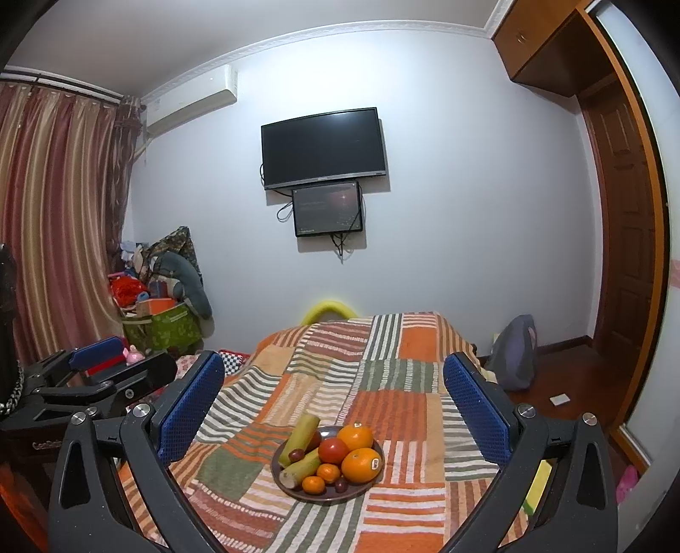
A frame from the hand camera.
**Tell me the distance from the viewpoint to the quilt at [383, 374]. Measure in meters. Use a full sentence.**
The scene depth at the quilt at [383, 374] is 0.65 meters.

**Tell me the distance from the viewpoint to the red round fruit at [334, 451]. Measure in meters. Use a full sentence.**
The scene depth at the red round fruit at [334, 451] is 0.35 meters.

**Tell me the distance from the viewpoint to pixel [367, 192]. Measure in meters. Use a full sentence.**
The scene depth at pixel [367, 192] is 1.46 meters.

**Tell me the distance from the viewpoint to the grey bag at [512, 362]. Measure in meters. Use a full sentence.**
The scene depth at the grey bag at [512, 362] is 1.19 meters.

